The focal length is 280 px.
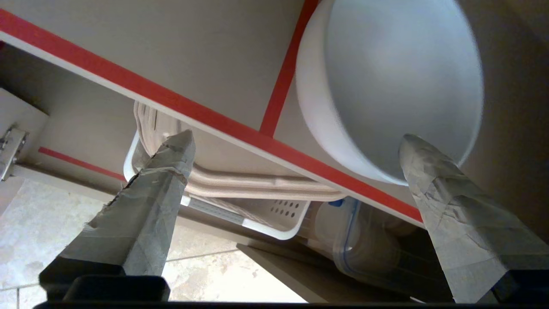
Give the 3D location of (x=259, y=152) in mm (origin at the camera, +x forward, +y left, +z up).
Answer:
(175, 10, 4)

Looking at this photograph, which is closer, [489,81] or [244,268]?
[489,81]

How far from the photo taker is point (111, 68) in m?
0.133

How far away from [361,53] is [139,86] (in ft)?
0.421

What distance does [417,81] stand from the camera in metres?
0.174

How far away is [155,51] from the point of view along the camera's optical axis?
14.1 cm

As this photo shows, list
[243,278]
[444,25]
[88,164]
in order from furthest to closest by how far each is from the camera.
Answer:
[243,278] → [88,164] → [444,25]

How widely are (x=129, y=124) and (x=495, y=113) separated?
0.534m

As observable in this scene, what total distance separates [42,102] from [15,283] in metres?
0.320

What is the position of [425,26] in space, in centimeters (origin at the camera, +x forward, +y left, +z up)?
(15.7, -8.6, 7.5)

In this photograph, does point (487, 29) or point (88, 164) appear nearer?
point (487, 29)

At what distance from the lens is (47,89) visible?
448 mm

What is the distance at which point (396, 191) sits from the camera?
0.216 m

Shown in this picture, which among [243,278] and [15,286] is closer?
[15,286]

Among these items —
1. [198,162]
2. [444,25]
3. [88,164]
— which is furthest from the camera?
[88,164]

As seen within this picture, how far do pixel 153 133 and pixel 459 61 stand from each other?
0.748 ft

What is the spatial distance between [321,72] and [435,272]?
0.562 meters

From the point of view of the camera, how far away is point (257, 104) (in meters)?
0.165

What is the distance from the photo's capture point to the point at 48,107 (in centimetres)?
44.8

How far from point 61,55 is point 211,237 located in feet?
1.838

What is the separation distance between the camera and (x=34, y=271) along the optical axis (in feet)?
1.615

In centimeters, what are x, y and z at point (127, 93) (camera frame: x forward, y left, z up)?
(14.2, 7.6, 3.4)

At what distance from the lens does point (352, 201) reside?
1.466 ft
